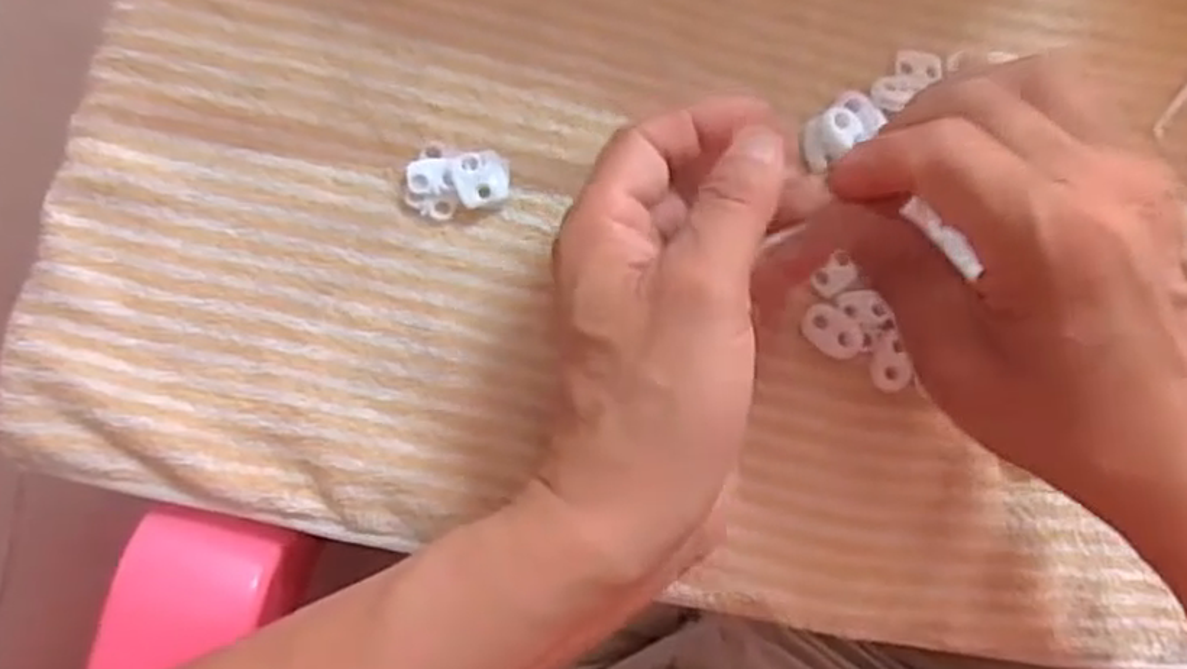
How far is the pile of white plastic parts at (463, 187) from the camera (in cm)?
33.9
